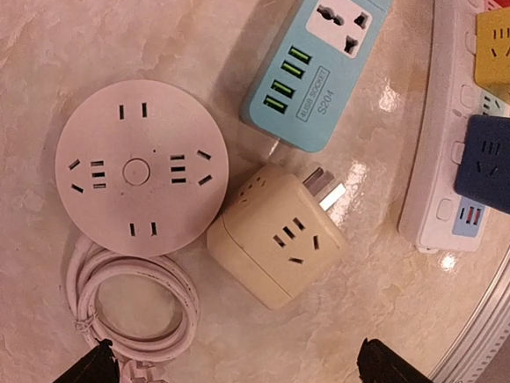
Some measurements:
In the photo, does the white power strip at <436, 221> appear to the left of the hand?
No.

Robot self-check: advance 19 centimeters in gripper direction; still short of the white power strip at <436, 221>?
No.

